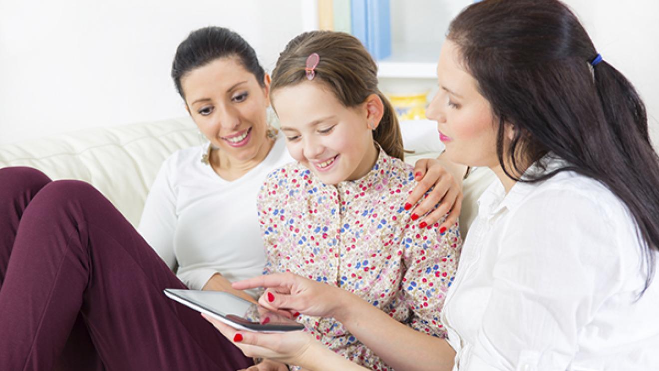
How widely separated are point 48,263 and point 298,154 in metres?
0.49

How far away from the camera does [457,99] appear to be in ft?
3.10

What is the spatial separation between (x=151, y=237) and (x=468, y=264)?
905mm

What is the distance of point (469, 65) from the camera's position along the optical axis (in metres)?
0.92

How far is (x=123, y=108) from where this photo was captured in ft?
9.11

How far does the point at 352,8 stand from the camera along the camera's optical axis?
251 centimetres

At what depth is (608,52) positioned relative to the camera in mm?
2027

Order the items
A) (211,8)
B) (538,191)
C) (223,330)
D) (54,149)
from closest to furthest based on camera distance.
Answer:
(538,191), (223,330), (54,149), (211,8)

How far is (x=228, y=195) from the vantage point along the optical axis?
5.51ft

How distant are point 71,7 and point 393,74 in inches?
49.6

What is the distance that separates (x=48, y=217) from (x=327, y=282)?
542 millimetres

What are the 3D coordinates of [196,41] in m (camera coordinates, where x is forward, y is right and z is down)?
(1.60, -0.32, -0.34)

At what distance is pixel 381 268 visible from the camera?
4.27ft

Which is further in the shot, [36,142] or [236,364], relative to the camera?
[36,142]

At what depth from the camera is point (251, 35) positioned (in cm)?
278

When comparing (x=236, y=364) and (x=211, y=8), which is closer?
(x=236, y=364)

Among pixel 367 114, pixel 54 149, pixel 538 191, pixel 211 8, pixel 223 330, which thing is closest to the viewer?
pixel 538 191

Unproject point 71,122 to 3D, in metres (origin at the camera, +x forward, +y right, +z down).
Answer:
(2.72, -1.04, -0.25)

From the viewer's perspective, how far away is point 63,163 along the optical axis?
5.99 feet

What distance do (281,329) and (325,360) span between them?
3.5 inches

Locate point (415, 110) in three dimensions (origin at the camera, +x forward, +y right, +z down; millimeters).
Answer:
(2607, 331, -291)

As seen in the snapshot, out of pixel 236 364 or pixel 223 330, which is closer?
pixel 223 330

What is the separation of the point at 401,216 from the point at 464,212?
228 mm
